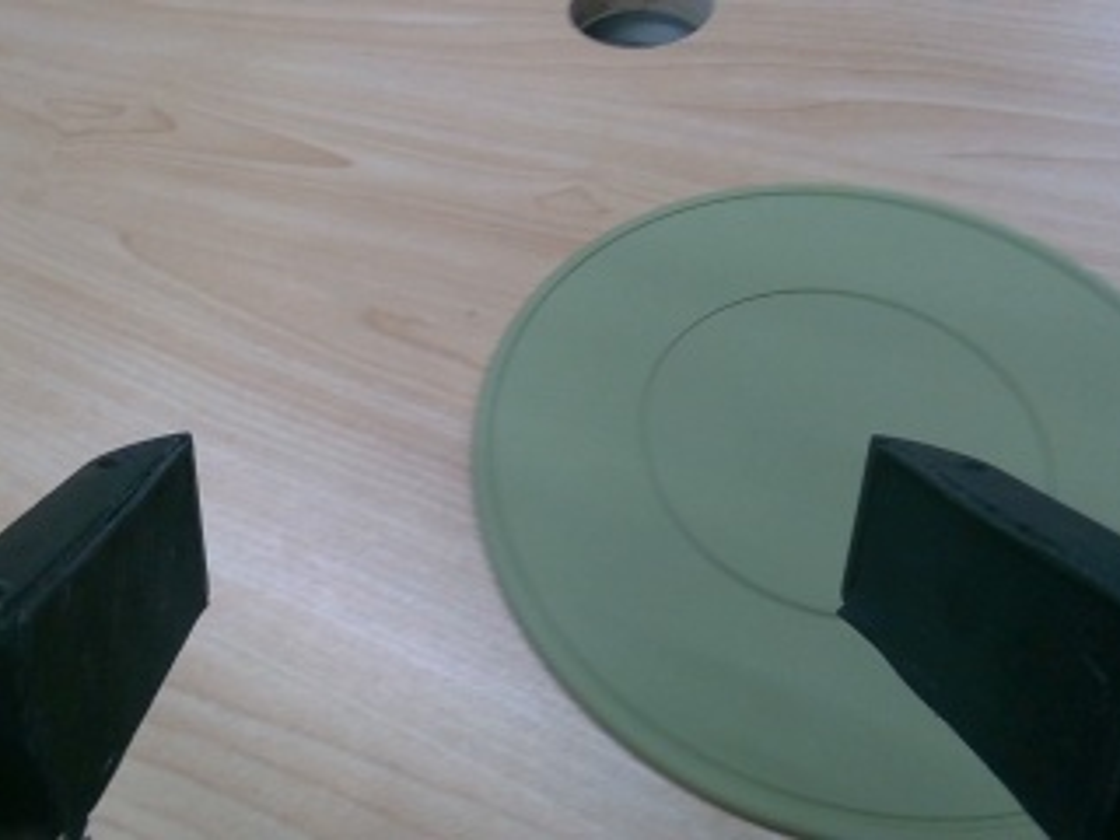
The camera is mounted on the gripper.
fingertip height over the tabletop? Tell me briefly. To bring its tips level with the tabletop, the hand must descend 6.0 centimetres.
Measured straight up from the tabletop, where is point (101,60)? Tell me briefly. Point (101,60) is 0.0 centimetres above the tabletop.
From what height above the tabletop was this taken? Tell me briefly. The camera is 16.0 centimetres above the tabletop.
